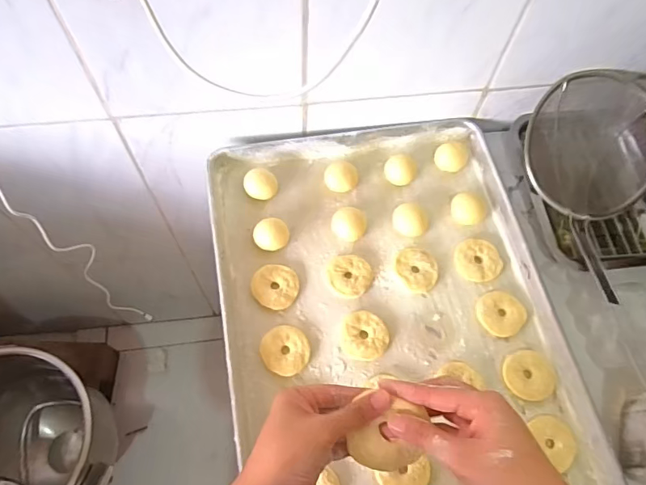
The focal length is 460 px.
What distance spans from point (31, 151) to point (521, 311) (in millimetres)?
684

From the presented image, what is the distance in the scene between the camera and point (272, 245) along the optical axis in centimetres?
60.9

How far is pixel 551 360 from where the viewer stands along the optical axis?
565 millimetres

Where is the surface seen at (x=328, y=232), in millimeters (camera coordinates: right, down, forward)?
(7, -11, 634)

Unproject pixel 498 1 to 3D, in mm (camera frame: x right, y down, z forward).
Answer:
(196, -267, 553)

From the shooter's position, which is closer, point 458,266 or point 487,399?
point 487,399

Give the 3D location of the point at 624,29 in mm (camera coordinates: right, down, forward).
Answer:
(371, -259, 611)

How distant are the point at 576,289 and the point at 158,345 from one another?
1.035 m

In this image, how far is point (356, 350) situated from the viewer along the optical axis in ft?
1.800

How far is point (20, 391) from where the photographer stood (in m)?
0.977

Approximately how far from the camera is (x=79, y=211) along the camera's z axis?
0.764m

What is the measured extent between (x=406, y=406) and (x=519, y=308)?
0.997 feet

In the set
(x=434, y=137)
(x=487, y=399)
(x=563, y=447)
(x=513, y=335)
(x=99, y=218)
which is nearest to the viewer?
(x=487, y=399)

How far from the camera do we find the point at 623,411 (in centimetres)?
53.9

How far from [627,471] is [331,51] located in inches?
22.72

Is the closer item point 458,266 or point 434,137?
point 458,266

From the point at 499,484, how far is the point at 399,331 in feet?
0.944

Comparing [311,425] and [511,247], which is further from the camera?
[511,247]

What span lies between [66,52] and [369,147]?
0.401 m

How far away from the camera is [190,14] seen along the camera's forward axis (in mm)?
495

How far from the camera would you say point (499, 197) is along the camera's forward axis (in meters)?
0.659

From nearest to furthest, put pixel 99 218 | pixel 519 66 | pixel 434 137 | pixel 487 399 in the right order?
pixel 487 399
pixel 519 66
pixel 434 137
pixel 99 218

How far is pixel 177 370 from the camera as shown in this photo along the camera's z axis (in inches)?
48.32
